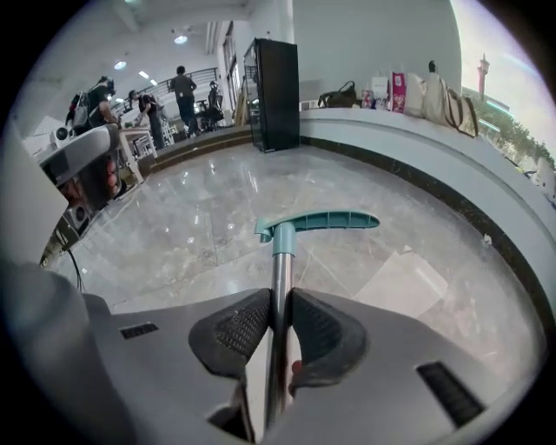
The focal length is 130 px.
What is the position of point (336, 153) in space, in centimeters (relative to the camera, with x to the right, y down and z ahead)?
(51.2, -63.7, 106.3)

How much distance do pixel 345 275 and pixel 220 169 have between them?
3.411 feet

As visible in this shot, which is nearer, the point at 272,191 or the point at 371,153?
the point at 272,191

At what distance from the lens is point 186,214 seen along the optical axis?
1.656ft

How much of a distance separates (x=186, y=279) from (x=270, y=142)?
1.28 meters

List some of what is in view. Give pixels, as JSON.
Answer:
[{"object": "black cabinet", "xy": [274, 91]}, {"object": "teal T-handle", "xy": [317, 222]}, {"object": "metal pole", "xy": [280, 275]}]

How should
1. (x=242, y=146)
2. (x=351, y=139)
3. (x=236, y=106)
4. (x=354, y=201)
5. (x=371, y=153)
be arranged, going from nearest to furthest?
(x=354, y=201) < (x=371, y=153) < (x=351, y=139) < (x=242, y=146) < (x=236, y=106)

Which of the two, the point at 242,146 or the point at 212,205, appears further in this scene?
the point at 242,146

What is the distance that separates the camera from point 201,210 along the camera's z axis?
51.1 cm

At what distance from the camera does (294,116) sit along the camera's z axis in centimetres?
110.0

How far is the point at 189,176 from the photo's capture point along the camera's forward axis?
94.3 cm

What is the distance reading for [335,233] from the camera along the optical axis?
1.197 feet

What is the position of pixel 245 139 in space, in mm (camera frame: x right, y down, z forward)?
(-574, -1374, 1904)

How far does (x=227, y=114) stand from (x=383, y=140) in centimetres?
373.6

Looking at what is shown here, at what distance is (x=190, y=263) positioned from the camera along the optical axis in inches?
12.44

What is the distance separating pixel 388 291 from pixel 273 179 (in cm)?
65.8

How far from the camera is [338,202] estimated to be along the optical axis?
0.48m

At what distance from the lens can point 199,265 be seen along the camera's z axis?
0.31 m
